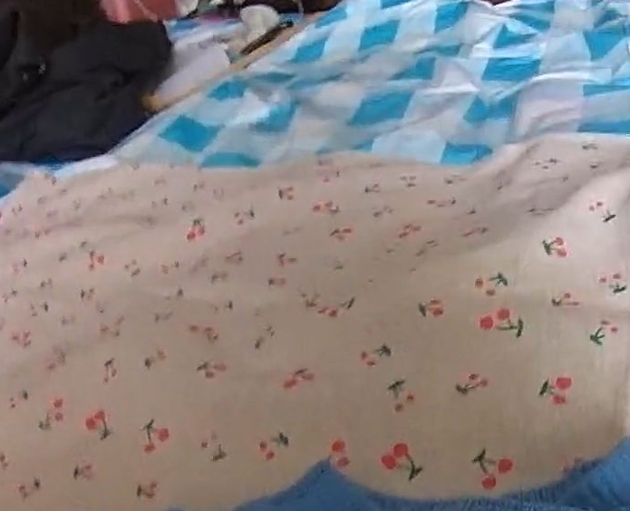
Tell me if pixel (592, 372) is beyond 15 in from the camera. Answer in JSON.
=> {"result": false}
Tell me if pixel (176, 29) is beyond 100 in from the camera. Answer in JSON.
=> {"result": false}
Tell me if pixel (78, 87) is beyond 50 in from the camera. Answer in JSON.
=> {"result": false}
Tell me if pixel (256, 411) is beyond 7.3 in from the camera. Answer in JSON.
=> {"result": true}
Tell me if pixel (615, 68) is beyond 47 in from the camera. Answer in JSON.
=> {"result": false}
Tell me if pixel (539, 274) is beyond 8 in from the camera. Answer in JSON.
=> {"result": true}
